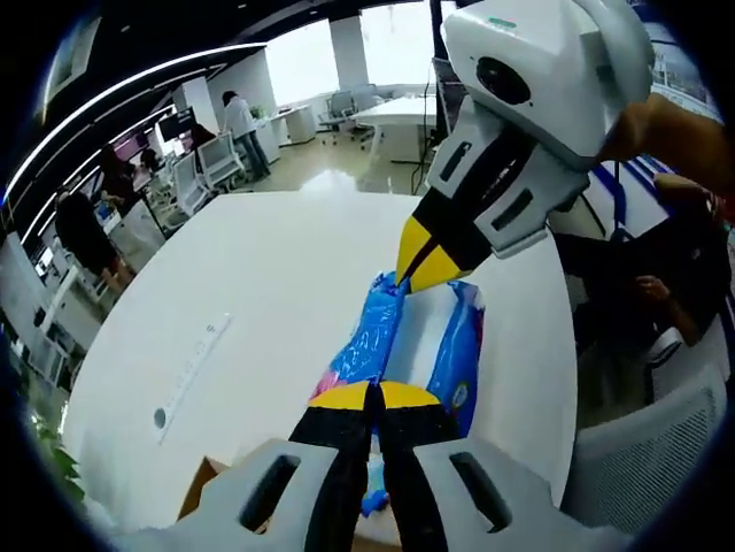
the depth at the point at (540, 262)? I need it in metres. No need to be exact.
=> 0.38 metres
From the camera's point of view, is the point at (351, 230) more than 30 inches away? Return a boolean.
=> False
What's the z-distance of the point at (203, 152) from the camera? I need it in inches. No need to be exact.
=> 74 inches
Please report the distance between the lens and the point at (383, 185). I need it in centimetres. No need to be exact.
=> 234 centimetres
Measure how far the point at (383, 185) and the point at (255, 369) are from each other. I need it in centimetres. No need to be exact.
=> 229 centimetres
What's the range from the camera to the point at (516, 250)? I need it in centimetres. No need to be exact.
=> 11 centimetres
